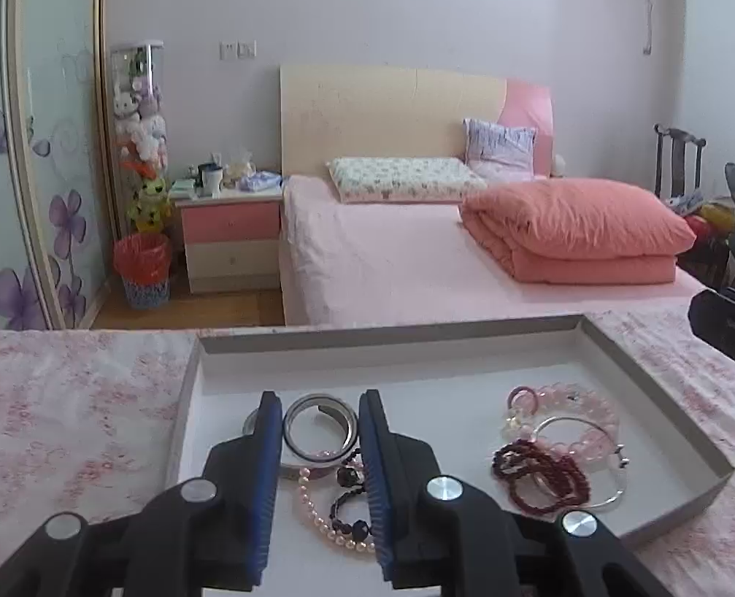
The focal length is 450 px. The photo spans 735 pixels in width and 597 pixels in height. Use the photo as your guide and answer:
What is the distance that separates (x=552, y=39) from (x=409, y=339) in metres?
2.567

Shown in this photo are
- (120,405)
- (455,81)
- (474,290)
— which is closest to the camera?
(120,405)

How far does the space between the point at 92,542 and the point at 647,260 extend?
1511 mm

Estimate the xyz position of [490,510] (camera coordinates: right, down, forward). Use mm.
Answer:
(23, 38, 73)

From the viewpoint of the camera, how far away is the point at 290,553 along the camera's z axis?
19.6cm

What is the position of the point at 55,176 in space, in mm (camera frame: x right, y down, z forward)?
(-1163, -464, 1344)

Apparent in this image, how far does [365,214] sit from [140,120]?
1.096 meters

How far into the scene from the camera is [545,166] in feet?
7.562

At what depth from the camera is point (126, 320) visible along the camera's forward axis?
68.47 inches

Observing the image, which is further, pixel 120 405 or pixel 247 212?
pixel 247 212

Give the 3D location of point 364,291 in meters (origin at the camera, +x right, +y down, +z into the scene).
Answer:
(-0.007, -0.018, 1.144)

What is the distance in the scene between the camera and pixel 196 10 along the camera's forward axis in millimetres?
1699

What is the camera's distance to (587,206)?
1.213 meters

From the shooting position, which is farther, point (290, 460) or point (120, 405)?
point (120, 405)

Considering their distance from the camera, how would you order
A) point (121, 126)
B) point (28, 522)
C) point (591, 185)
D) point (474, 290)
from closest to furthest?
1. point (28, 522)
2. point (474, 290)
3. point (591, 185)
4. point (121, 126)

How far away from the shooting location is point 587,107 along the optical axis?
2.347 metres

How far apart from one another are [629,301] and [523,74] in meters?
1.612

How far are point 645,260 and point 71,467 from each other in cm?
148.8

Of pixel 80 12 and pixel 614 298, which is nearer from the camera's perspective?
pixel 614 298

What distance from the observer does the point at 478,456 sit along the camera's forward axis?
0.263m

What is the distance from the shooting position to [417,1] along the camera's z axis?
190.5 cm

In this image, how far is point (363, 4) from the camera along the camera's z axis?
6.122 ft

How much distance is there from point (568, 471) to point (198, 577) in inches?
9.23
